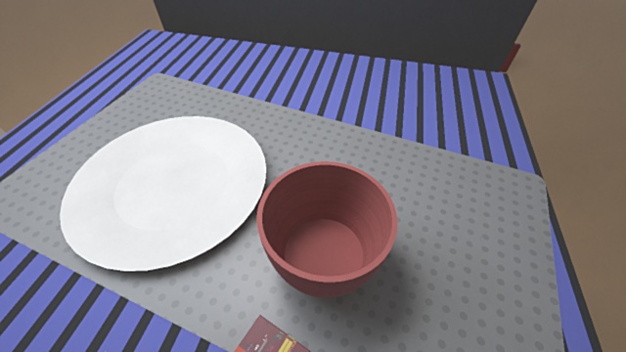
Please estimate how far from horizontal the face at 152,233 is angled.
~16°.

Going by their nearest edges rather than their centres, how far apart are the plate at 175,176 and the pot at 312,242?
~44 mm.

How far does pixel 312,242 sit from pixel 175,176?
~203 mm.

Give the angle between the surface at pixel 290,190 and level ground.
~85°.

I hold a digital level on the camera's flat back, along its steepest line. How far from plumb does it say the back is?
~50°.

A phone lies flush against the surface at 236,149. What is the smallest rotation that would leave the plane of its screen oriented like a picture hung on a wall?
~80°.

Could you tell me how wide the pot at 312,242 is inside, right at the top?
~111 mm.

